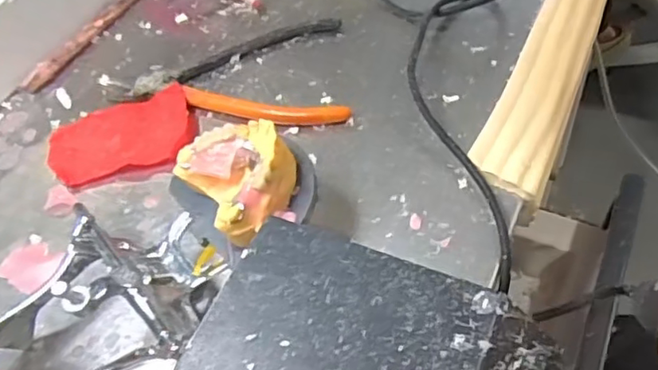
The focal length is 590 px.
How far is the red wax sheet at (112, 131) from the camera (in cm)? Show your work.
Edge pixels: (49, 168), (194, 117)
True size across the view ≈ 9.1 cm
Size in the image = √((194 − 49)² + (168 − 117)²) = 154 px
Distance = focal length × true size / size in the image = 590 × 9.1 / 154 = 34.9 cm
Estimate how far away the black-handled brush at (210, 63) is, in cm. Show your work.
Edge pixels: (113, 97), (341, 21)
True size across the view ≈ 15.8 cm
Size in the image = √((341 − 113)² + (97 − 21)²) = 240 px
Distance = focal length × true size / size in the image = 590 × 15.8 / 240 = 38.8 cm
